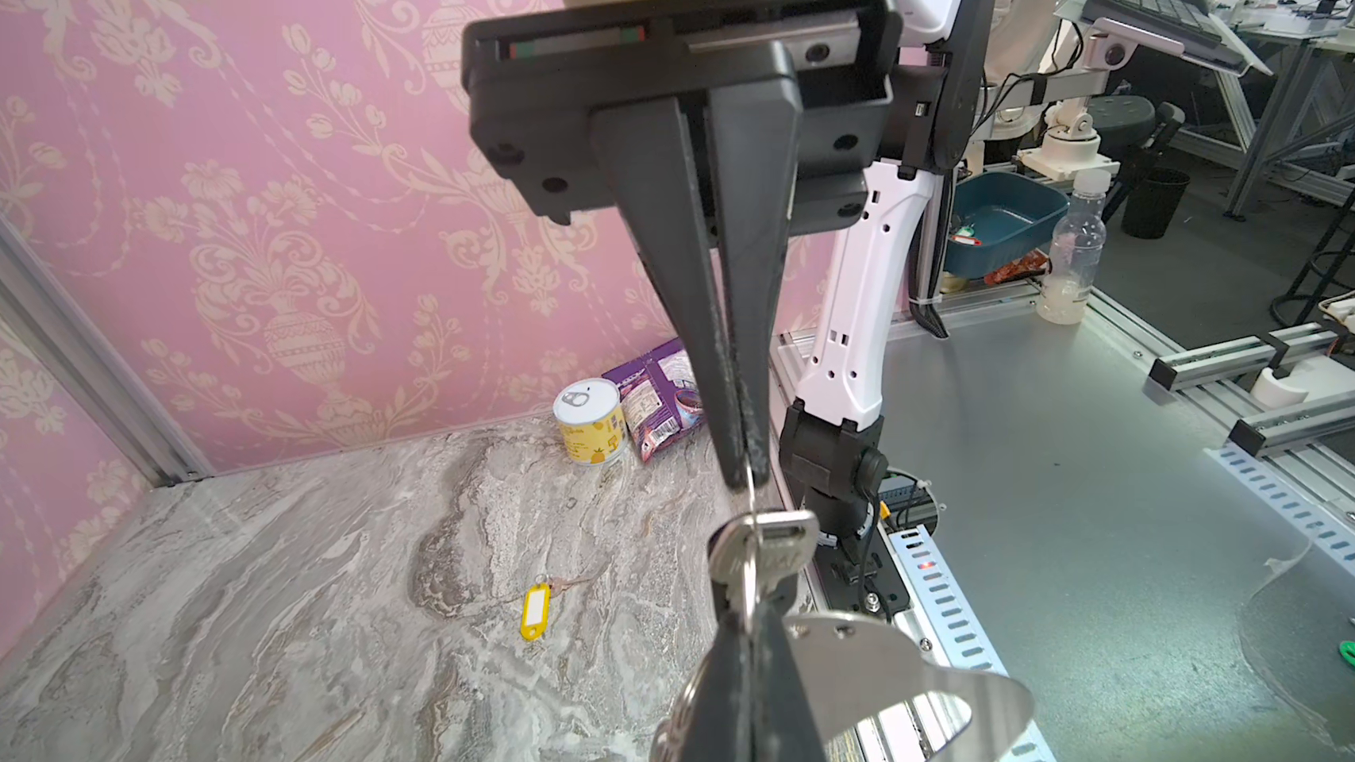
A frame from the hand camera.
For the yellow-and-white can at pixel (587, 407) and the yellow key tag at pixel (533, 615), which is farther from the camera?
yellow-and-white can
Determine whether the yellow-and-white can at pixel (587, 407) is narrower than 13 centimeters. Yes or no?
Yes.
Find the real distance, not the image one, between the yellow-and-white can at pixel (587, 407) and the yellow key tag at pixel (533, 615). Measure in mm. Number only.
206
